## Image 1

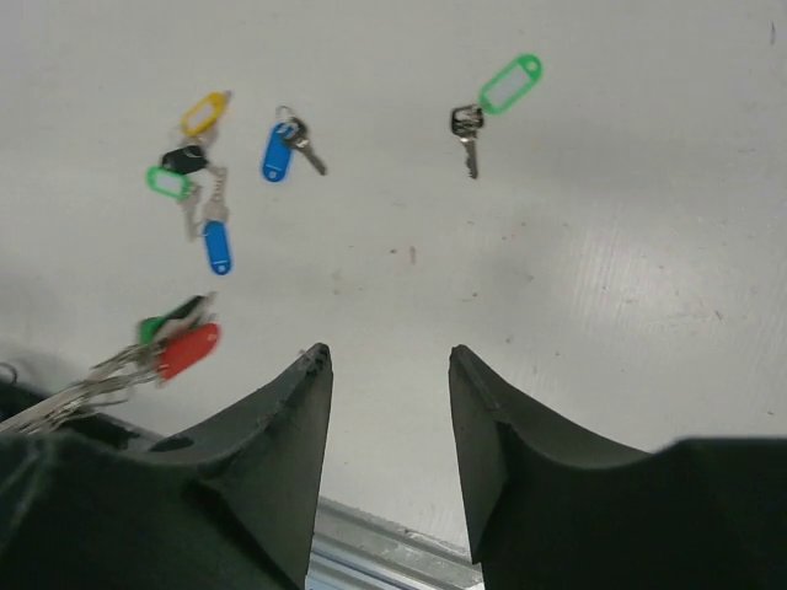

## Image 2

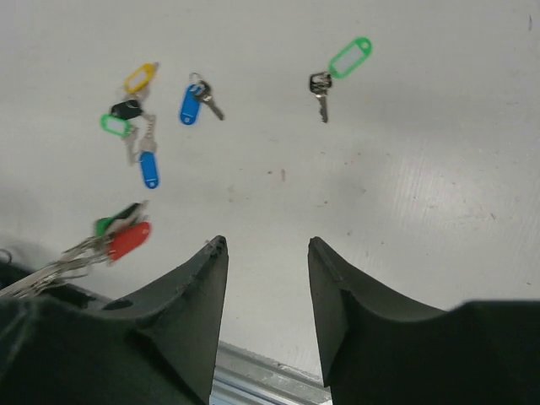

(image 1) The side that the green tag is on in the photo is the right.
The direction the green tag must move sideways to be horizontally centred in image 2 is left.
